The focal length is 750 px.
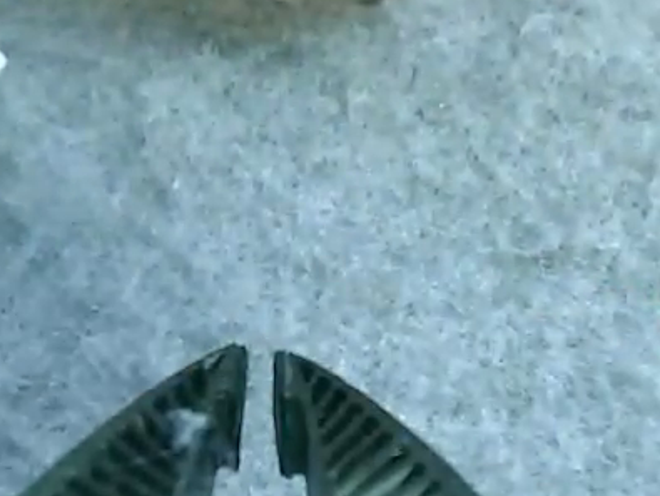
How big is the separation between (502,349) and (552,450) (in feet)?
0.072

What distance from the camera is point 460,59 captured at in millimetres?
167

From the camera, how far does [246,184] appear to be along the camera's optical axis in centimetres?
14.8

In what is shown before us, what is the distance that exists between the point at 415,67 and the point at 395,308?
5.3 centimetres

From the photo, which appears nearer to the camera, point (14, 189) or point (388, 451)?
point (388, 451)

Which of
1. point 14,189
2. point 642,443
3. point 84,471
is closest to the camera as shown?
point 84,471

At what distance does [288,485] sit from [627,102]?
0.115 metres

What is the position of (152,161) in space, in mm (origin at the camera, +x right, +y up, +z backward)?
(-34, 17, -144)

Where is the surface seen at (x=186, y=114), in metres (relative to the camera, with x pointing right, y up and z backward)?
(-0.028, 0.027, -0.148)

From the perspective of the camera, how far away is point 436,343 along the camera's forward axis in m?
0.153

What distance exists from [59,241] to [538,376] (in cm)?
9.9

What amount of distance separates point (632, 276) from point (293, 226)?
77 mm

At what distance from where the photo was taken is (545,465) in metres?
0.154

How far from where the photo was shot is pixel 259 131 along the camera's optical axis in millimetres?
151

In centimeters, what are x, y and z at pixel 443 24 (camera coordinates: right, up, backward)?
(2.5, 5.0, -16.8)

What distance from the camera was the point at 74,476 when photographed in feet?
0.294

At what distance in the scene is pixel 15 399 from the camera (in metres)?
0.130

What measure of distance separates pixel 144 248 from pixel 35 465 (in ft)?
0.137

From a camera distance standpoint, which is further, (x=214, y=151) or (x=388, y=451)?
(x=214, y=151)

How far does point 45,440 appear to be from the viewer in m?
0.130

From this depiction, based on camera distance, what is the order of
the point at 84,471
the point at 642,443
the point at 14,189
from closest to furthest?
1. the point at 84,471
2. the point at 14,189
3. the point at 642,443

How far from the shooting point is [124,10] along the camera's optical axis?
0.490 ft

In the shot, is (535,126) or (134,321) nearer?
(134,321)
